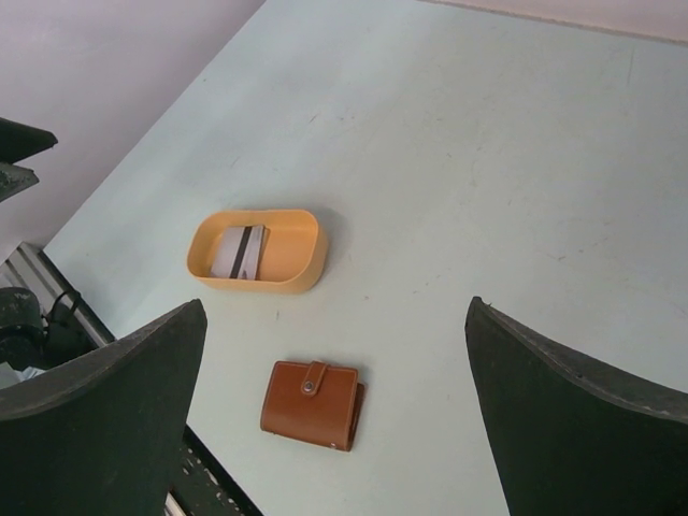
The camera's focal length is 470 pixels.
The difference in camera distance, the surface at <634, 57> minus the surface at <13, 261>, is -0.26 m.
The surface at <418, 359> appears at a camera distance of 0.49 m.
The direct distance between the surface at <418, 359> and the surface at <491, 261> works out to 0.13 m.
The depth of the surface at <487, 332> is 0.13 m.
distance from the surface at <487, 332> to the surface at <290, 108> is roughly 0.68 m
